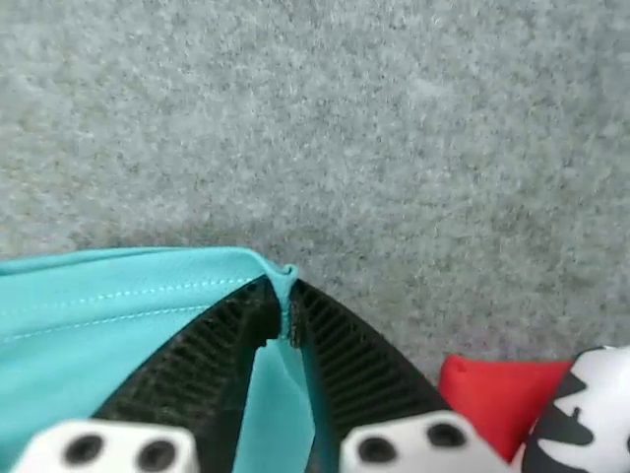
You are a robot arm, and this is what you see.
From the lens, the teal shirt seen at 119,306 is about 14.4 cm away.
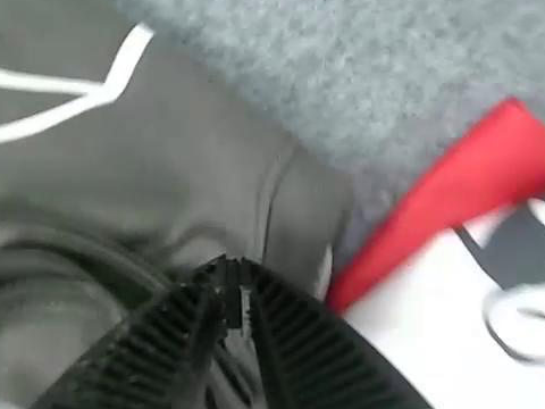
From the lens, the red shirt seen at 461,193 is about 15.0 cm away.
